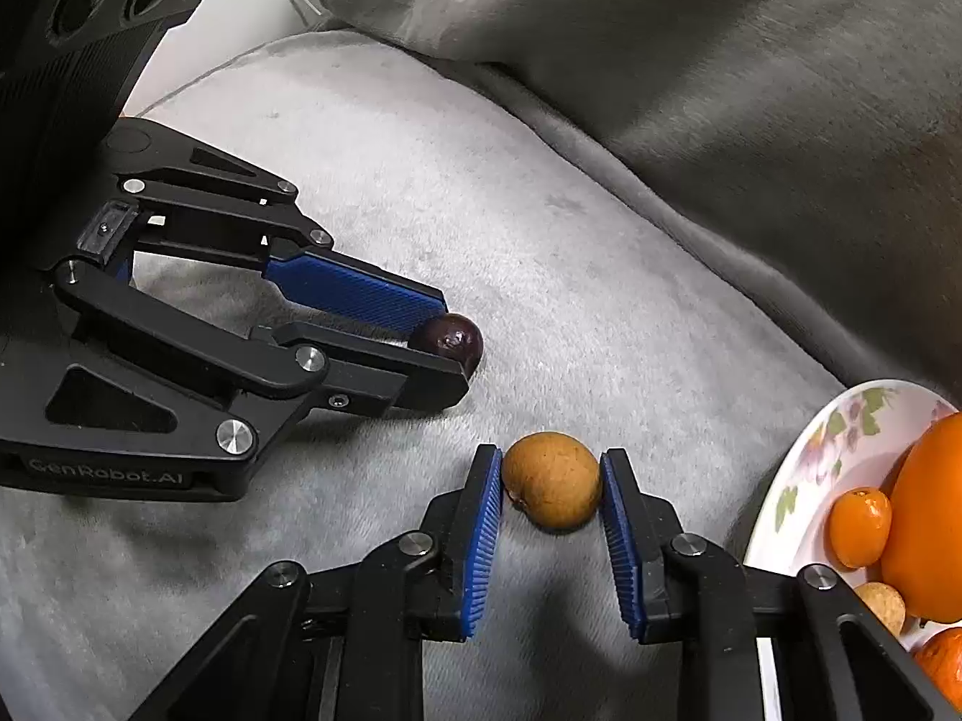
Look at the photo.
Which way, right or left, is the wrong direction to pan the camera to centre the plate at x=822, y=453? Left
If you were aiming the camera, would you swing it left or right to put the plate at x=822, y=453 dead centre? Right
